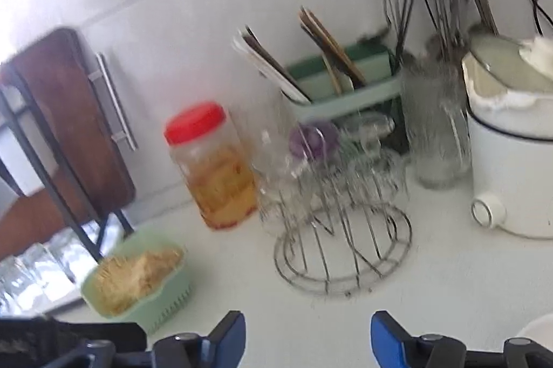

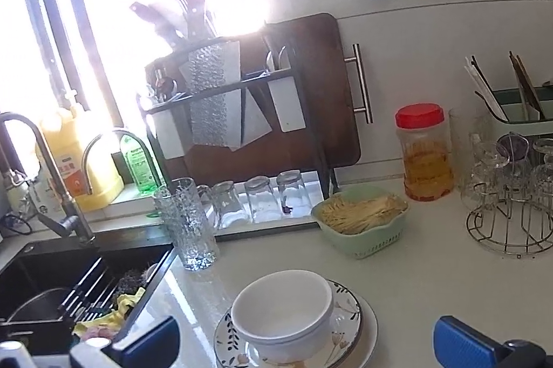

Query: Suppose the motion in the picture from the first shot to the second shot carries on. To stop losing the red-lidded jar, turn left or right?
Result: Right.
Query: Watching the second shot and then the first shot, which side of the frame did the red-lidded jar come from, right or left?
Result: Right.
